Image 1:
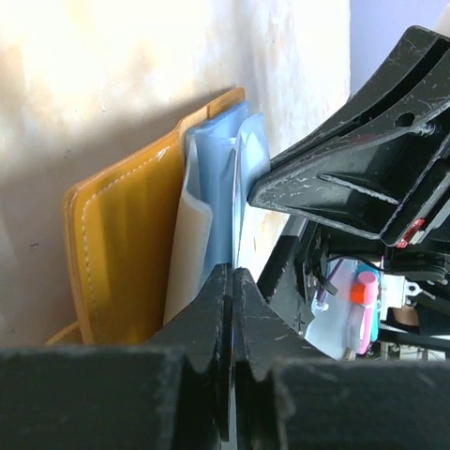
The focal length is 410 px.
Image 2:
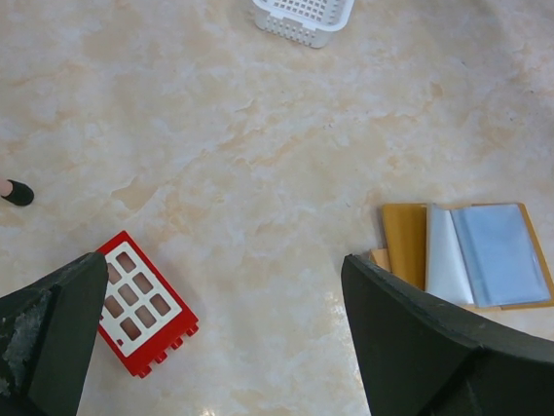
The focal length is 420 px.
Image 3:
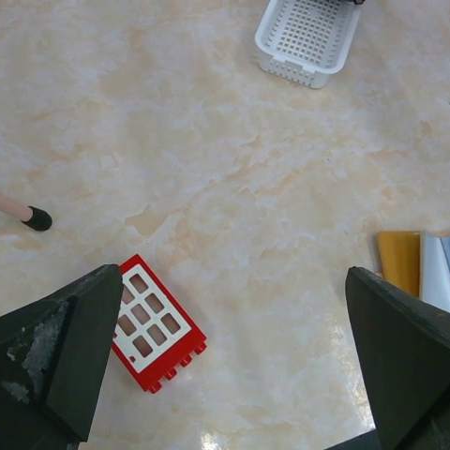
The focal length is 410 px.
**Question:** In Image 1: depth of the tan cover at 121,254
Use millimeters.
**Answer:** 123 millimeters from the camera.

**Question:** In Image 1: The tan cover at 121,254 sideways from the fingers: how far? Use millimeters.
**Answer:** Approximately 33 millimeters left.

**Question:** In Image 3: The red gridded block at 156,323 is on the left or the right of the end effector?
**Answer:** Hmm, left.

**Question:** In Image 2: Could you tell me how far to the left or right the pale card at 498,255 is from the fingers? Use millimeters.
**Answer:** Should be 259 millimeters right.

